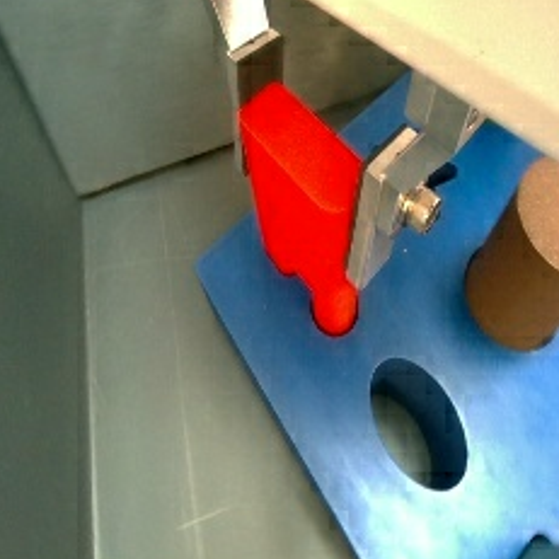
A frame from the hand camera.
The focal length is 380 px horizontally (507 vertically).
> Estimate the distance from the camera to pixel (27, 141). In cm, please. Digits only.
23.7
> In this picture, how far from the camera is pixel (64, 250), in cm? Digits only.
23.9
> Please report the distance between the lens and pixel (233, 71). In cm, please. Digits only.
12.9
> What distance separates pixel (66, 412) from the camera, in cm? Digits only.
20.4
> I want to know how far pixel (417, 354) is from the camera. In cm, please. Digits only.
16.4
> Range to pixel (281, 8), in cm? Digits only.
25.3
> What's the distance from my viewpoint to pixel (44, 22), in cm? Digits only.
23.6
